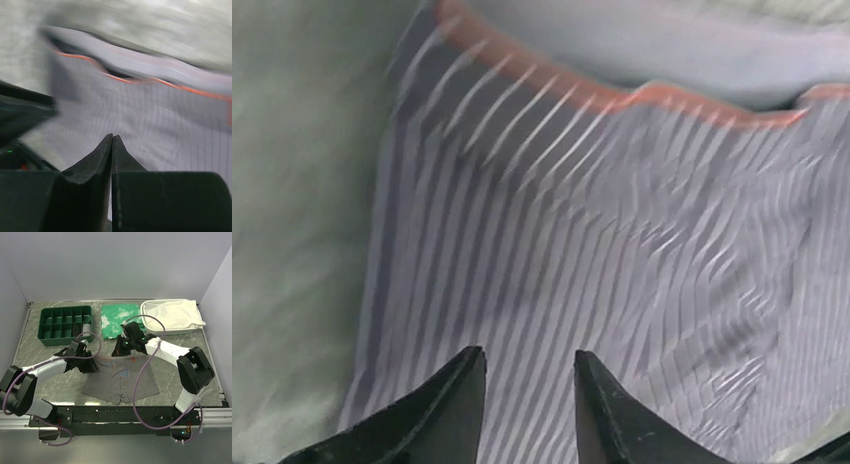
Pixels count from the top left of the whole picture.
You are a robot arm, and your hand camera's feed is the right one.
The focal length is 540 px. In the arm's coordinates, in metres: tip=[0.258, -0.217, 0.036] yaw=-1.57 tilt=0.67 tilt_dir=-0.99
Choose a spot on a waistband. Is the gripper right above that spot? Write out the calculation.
Waistband: pixel (663, 58)
Where the gripper would land: (484, 315)
Offset right in the picture: about 0.060 m
Offset up in the picture: about 0.071 m
Picture right, in the arm's axes = (cos(yaw), sin(yaw)) = (cos(-1.57), sin(-1.57)) = (0.001, -1.000)
Picture up, in the arm's axes = (-sin(yaw), cos(yaw)) = (1.000, 0.001)
Move = offset right * picture right + offset up * picture up = 0.060 * (0.001, -1.000) + 0.071 * (1.000, 0.001) = (0.071, -0.060) m
Goal = tip + move = (0.258, -0.217) + (0.071, -0.060) = (0.329, -0.277) m
Length of the move = sqrt(0.071^2 + (-0.060)^2) = 0.093 m
Lined up (within 0.02 m)? 0.093 >= 0.02, so no
